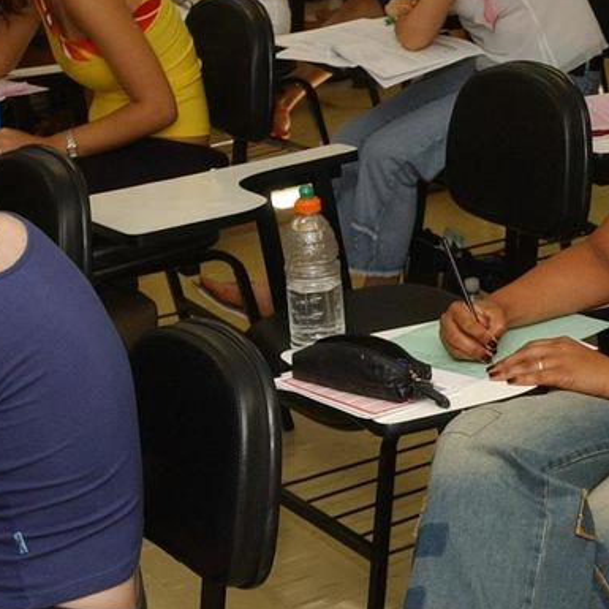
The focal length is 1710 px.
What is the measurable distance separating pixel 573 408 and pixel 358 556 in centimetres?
108

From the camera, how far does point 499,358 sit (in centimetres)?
235

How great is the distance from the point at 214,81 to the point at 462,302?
1715 mm

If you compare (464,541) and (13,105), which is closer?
(464,541)

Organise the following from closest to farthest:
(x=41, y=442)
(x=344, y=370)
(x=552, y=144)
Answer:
(x=41, y=442), (x=344, y=370), (x=552, y=144)

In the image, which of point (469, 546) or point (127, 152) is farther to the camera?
point (127, 152)

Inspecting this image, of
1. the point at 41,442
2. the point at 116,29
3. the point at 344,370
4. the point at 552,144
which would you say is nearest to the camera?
the point at 41,442

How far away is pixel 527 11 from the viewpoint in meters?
3.84

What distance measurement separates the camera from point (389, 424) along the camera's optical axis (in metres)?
2.14

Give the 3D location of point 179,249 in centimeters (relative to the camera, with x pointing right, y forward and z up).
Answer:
(-26, 354, 11)

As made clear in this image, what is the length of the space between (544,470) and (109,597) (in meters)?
0.57

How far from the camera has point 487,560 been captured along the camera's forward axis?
1.98 metres

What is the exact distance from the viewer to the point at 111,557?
1.86 m

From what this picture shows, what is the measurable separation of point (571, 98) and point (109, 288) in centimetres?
111

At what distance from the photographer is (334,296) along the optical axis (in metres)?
3.03

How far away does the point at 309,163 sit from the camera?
325 centimetres

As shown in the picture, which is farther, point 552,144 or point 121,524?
point 552,144

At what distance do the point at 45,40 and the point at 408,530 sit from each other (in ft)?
10.6

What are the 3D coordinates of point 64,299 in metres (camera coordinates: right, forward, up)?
(-0.26, 1.84, 0.01)

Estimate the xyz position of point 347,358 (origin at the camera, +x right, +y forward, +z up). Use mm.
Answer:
(56, 2253, -71)

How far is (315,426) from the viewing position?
3732 millimetres

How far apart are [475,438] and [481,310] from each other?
35 centimetres

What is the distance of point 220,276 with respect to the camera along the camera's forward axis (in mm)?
4765
